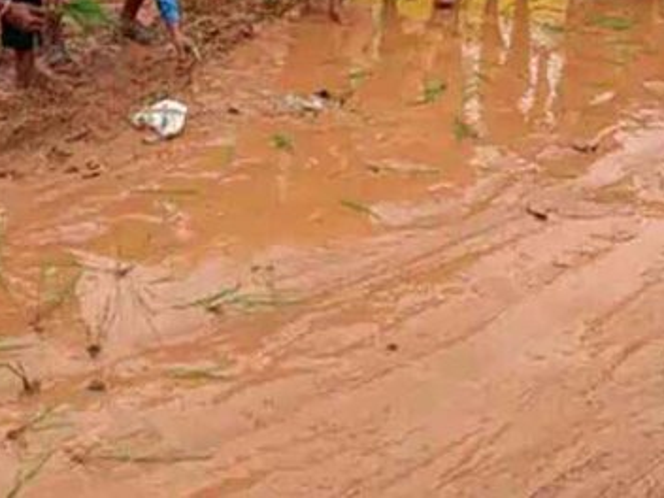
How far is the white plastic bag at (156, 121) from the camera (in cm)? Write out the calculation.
Opposite edges: (131, 117), (188, 117)
Actual span ≈ 22.6 cm
Apparent span = 188 - 131 = 57 px
Focal length ≈ 1350 px
Depth = focal length · actual span / apparent span = 1350 · 22.6 / 57 = 535.3 cm
